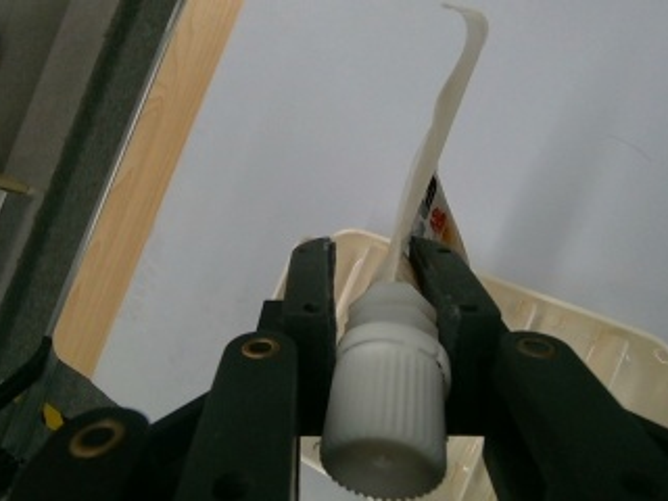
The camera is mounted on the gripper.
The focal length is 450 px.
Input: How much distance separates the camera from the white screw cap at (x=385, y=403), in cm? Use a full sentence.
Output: In this image, the depth of the white screw cap at (x=385, y=403) is roughly 7.1 cm.
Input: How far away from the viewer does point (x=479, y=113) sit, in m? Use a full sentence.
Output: Point (x=479, y=113) has a depth from the camera of 0.351 m.
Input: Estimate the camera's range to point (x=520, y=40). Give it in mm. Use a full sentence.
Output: The estimated depth of point (x=520, y=40) from the camera is 348 mm.
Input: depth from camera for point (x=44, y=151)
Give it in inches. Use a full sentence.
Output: The z-distance from the camera to point (x=44, y=151) is 53.4 in.
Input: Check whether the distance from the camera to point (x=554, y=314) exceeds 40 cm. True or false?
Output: False.
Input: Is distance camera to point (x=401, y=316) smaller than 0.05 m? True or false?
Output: False.
